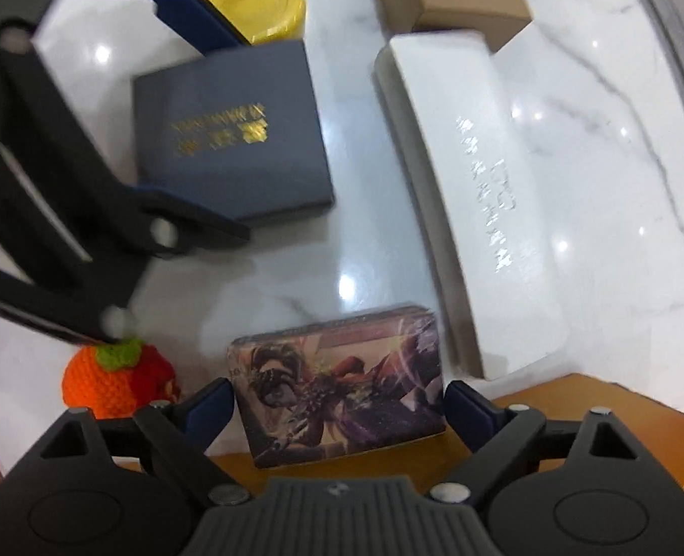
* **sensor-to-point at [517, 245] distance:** 15.6 centimetres
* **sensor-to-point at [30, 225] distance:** 6.7 centimetres
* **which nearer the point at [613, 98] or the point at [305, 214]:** the point at [305, 214]
